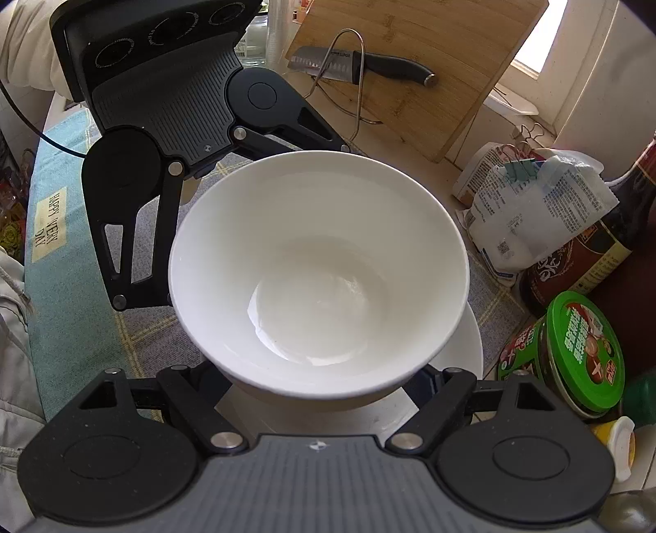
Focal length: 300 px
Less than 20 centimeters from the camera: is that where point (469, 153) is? No.
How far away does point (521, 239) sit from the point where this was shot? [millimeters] Approximately 234 millimeters.
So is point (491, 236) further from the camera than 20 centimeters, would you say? Yes.
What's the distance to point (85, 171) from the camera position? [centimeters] Approximately 10.6 centimeters.
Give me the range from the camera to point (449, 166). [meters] Approximately 0.381 meters.
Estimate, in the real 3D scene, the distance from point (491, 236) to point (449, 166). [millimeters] Approximately 166 millimeters.
